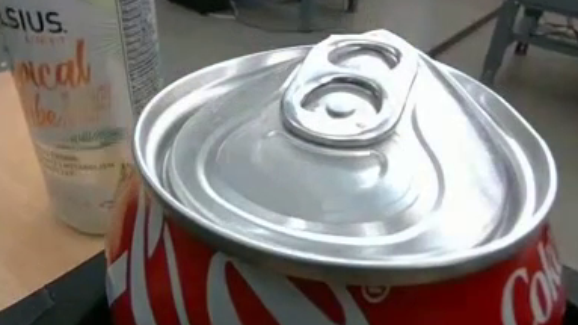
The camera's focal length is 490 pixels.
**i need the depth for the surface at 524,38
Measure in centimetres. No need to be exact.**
Approximately 259 cm

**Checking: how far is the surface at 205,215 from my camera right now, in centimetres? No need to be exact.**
Approximately 6 cm

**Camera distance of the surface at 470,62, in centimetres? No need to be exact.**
Approximately 288 cm

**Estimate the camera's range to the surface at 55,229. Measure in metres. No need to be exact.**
Approximately 0.22 m

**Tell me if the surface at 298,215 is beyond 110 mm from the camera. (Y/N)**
N

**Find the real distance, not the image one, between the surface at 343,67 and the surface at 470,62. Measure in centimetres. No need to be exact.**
Approximately 304 cm

